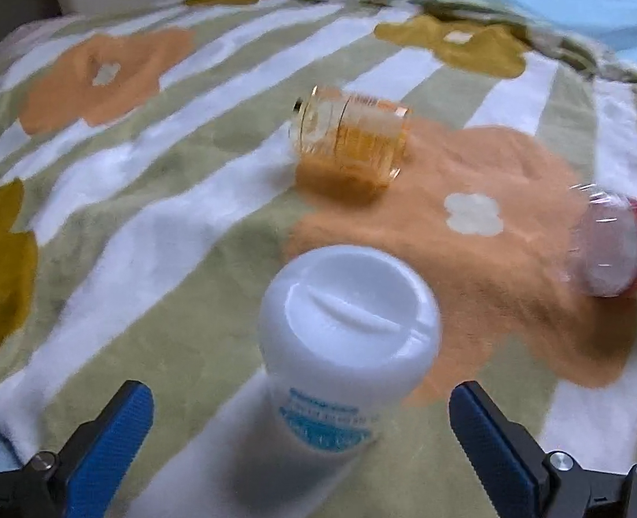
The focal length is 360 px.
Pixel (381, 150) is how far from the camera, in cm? 23.0
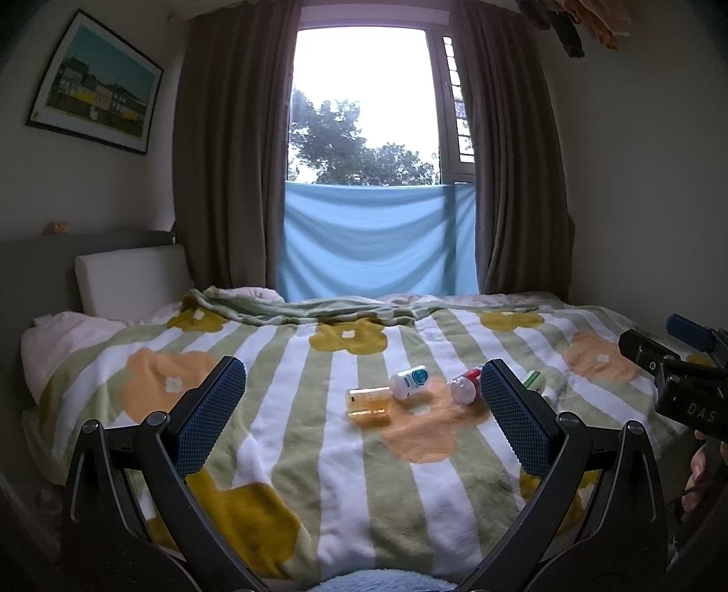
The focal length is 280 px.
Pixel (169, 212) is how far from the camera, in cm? 118.0
